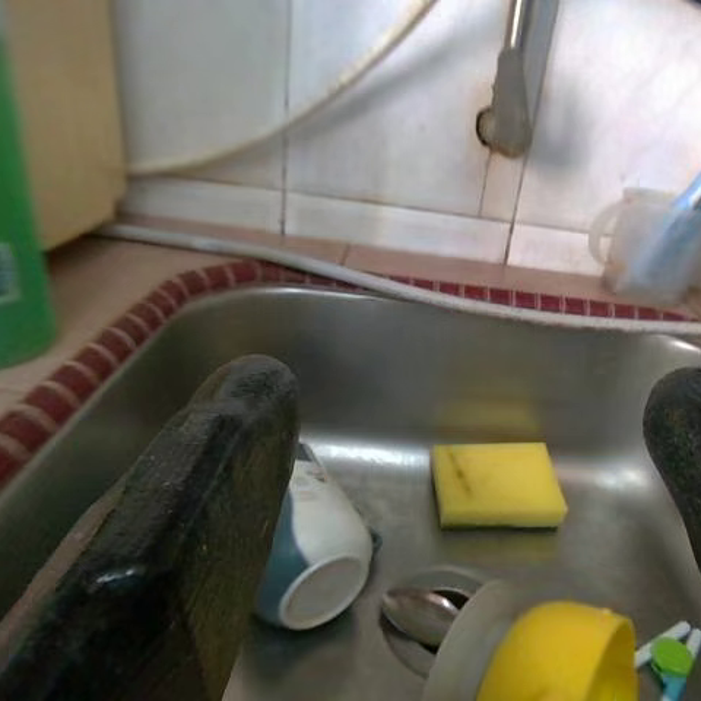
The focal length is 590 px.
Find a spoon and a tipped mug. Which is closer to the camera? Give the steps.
Spoon: pixel (425, 614), depth ≈ 36.4 cm
Tipped mug: pixel (314, 549), depth ≈ 31.7 cm
Depths: 31.7 < 36.4
Answer: tipped mug
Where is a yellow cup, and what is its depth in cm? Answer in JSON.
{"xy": [552, 663], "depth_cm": 23.8}
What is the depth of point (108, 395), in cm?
27.8
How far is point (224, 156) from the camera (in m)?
0.455
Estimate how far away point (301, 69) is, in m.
0.431
